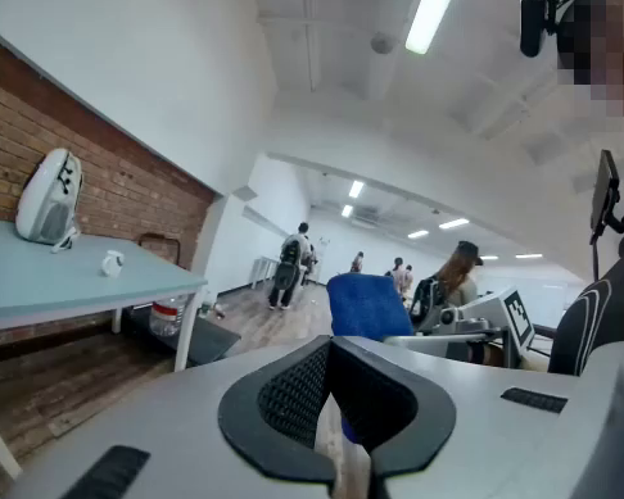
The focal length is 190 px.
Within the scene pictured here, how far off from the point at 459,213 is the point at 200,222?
3.135m

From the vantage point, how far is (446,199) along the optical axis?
6.621 ft

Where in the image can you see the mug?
(113, 261)

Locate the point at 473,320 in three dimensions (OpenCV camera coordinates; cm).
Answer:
(17.4, 8.0, 16.7)

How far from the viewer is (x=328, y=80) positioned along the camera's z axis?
204.9 centimetres

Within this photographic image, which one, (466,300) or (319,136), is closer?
(466,300)

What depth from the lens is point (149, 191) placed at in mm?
1267

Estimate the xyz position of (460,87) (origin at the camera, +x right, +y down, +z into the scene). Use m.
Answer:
(1.669, -1.858, 1.443)

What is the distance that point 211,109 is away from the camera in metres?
1.369

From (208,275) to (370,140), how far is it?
253.1cm

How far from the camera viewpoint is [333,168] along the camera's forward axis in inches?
85.57

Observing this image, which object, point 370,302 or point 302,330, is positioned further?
point 302,330

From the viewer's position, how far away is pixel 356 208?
5.748m

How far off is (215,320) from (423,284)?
231.5cm

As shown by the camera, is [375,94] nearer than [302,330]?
Yes

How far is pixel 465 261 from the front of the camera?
1160 millimetres

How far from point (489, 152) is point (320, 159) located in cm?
245.6

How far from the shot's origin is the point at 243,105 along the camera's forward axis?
173.6 centimetres
